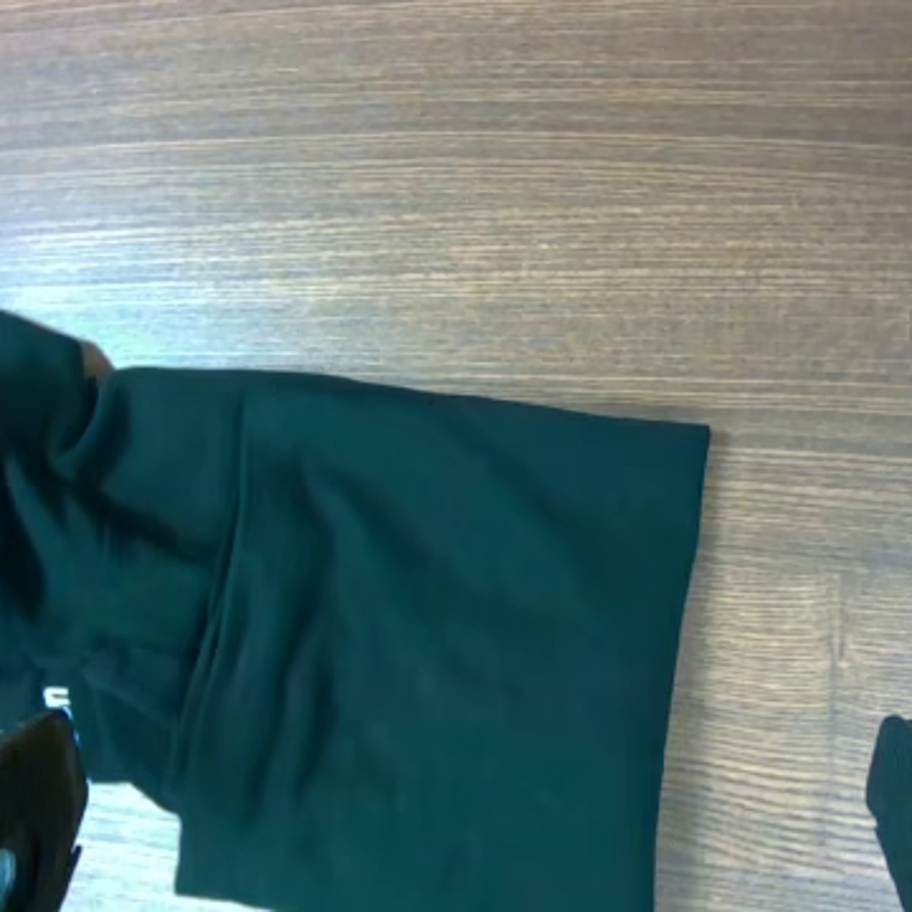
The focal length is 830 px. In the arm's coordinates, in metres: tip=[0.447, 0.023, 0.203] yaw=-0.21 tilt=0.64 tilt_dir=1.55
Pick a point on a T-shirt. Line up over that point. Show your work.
T-shirt: pixel (330, 578)
Where the gripper would land: (576, 664)
Offset right in the image ≈ -0.096 m
Offset up in the image ≈ 0.032 m
Image right, in the arm's axes = (cos(yaw), sin(yaw)) = (cos(-0.21), sin(-0.21)) = (0.978, -0.208)
Image up, in the arm's axes = (-sin(yaw), cos(yaw)) = (0.208, 0.978)
Move = offset right · image right + offset up · image up = -0.096 · (0.978, -0.208) + 0.032 · (0.208, 0.978) = (-0.087, 0.051) m
New position = tip + move = (0.447, 0.023) + (-0.087, 0.051) = (0.360, 0.074) m
Distance to move = √((-0.087)² + 0.051²) = 0.101 m
Lined up already (within 0.02 m)? 0.101 ≥ 0.02, so no
